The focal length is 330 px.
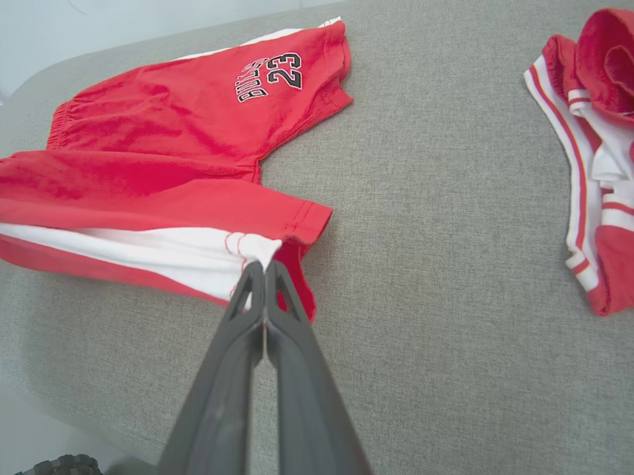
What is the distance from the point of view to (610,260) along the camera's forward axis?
0.17m

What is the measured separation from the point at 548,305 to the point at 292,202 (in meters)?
0.15

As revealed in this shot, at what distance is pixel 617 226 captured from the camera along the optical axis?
17.1 cm

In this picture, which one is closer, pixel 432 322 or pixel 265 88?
pixel 432 322

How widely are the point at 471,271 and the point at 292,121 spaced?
0.518 feet

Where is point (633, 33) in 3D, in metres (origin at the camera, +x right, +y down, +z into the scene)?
(0.160, -0.103, 0.172)

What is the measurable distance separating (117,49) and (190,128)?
0.31 metres

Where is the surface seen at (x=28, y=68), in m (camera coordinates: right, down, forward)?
(-0.721, -0.429, 0.711)

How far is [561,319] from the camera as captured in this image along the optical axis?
173mm

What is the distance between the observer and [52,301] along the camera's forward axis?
0.797 feet

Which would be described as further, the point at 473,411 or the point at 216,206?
the point at 216,206

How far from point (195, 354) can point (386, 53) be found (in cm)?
28.0

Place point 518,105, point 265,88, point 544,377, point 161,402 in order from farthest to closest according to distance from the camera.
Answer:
point 265,88 > point 518,105 > point 161,402 > point 544,377

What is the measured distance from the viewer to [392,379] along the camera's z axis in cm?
17.6

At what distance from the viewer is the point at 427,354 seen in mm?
177

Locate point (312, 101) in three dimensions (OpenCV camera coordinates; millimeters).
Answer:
(-4, -102, 245)

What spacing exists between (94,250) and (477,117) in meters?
0.26

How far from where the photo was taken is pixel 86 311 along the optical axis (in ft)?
0.76

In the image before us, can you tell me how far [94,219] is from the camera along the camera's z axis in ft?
0.59

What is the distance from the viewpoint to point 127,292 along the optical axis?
0.23 m

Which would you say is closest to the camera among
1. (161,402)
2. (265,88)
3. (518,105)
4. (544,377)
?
(544,377)

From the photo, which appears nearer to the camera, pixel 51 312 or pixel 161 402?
pixel 161 402

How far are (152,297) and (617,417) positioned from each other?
0.864 ft
